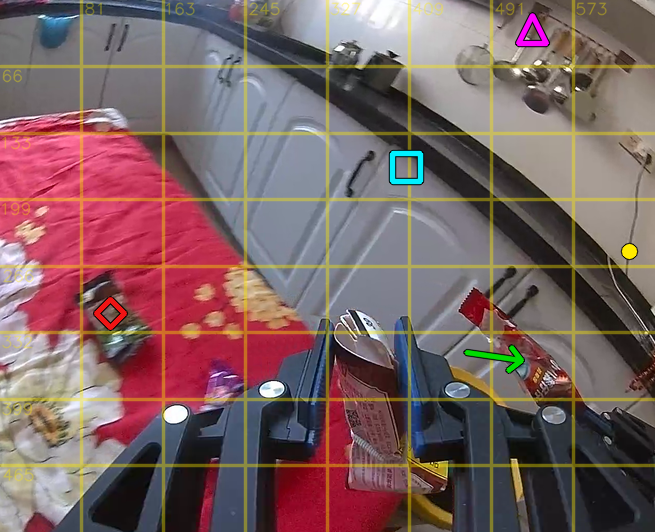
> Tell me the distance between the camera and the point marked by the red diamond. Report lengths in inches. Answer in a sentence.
Its depth is about 9 inches.
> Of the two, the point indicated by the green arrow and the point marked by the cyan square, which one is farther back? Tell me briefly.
The point marked by the cyan square.
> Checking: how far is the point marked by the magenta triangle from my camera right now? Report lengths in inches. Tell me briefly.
Roughly 29 inches from the viewpoint.
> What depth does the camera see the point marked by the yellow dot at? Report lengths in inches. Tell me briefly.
27 inches from the camera.
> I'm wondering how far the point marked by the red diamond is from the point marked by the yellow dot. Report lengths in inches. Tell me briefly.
About 50 inches apart.
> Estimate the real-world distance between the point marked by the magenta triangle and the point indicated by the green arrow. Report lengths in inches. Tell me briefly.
roughly 49 inches
